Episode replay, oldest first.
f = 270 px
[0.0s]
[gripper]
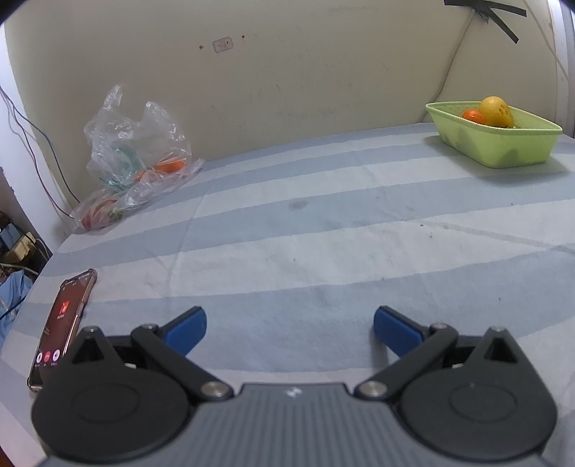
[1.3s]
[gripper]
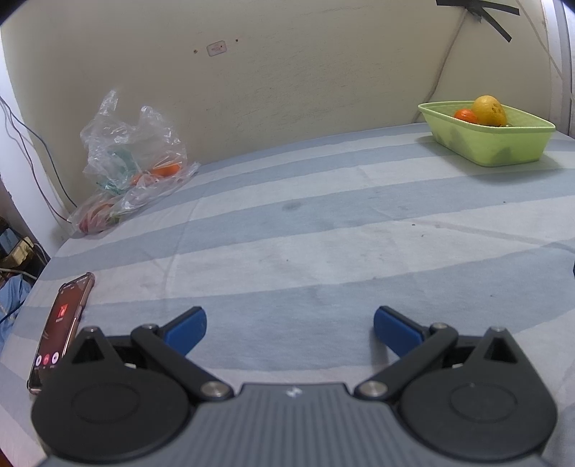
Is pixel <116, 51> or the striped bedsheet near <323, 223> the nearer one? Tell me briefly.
Looks like the striped bedsheet near <323, 223>.

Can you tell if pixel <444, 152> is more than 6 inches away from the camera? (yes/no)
Yes

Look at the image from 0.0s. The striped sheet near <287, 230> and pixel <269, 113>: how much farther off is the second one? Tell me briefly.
Just about 8.0 inches.

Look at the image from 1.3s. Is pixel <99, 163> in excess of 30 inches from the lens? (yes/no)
No

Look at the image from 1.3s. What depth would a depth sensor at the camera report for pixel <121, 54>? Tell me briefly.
Depth: 13.2 inches.

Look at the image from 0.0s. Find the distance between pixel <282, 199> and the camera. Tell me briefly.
Depth: 11.3 inches.

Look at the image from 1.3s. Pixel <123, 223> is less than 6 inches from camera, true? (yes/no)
No

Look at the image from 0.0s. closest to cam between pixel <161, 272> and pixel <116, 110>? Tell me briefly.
Pretty sure it's pixel <161, 272>.

